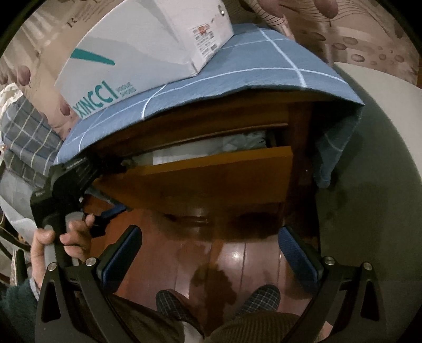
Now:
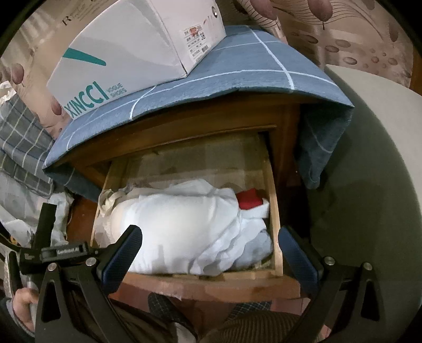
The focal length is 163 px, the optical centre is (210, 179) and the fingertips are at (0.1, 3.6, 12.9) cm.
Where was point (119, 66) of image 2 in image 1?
[128, 66]
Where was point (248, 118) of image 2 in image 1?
[260, 117]
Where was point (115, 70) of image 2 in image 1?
[124, 69]
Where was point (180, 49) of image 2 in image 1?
[189, 48]
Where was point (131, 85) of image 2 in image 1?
[140, 84]
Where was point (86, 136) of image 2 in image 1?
[98, 136]
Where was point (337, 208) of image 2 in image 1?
[348, 207]
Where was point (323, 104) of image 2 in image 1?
[334, 102]
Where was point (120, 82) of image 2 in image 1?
[130, 81]
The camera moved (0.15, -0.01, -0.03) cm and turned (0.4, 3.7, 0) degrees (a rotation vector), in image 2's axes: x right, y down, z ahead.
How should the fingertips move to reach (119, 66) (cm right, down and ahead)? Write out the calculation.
Same point in image 1: (128, 66)
Lens distortion: too large to triangulate
Depth ≈ 11.8 cm
Right of the camera ≈ -9.3 cm
Down from the camera ≈ -11.5 cm
From the fingertips = (right, down, depth) - fingertips = (-9.3, -11.5, 11.8) - (0.1, 3.6, 12.9) = (-9.4, -15.1, -1.1) cm
Between the fingers? no
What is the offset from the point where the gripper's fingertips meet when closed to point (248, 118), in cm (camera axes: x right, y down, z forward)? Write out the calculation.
Same point in image 1: (260, 117)
Lens distortion: small
Corrected for the turn = (260, 117) rotated by (-0.4, -3.7, 0) degrees = (249, 119)
Shift in x = 249 - 248 = 1 px, too small to triangulate
Depth ≈ 17.7 cm
Right of the camera ≈ 4.5 cm
Down from the camera ≈ -7.0 cm
From the fingertips = (right, down, depth) - fingertips = (4.5, -7.0, 17.7) - (0.1, 3.6, 12.9) = (4.4, -10.6, 4.8) cm
Between the fingers? no
